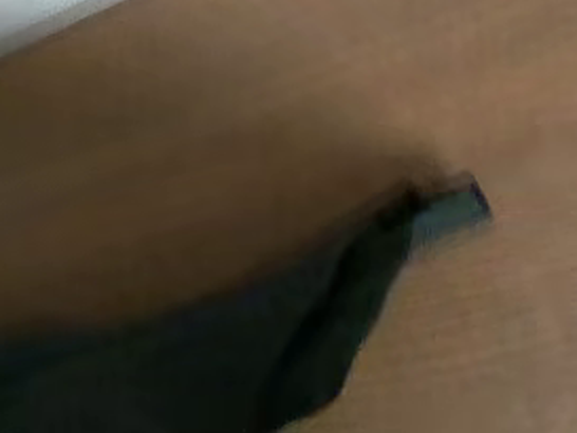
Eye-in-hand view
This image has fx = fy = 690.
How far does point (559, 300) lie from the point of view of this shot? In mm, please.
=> Roughly 326 millimeters.
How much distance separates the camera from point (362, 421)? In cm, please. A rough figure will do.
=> Estimated at 34 centimeters.
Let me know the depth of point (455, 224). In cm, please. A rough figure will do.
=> Its depth is about 34 centimeters.
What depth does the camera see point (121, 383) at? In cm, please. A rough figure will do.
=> Estimated at 37 centimeters.
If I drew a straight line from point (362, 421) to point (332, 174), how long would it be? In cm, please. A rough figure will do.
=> Just about 13 centimeters.
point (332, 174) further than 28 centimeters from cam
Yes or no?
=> Yes
